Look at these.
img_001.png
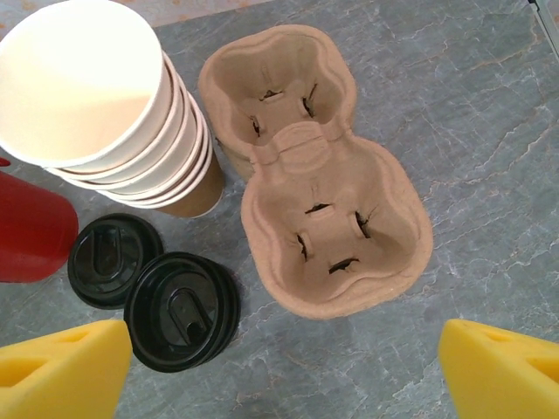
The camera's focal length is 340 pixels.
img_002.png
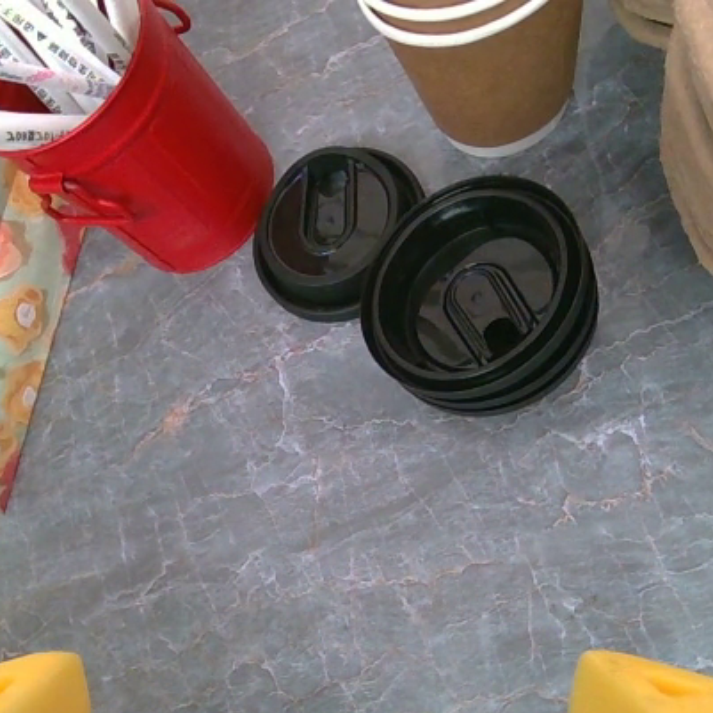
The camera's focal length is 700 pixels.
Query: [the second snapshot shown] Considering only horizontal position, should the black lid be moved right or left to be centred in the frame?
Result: left
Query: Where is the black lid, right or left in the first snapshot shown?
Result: left
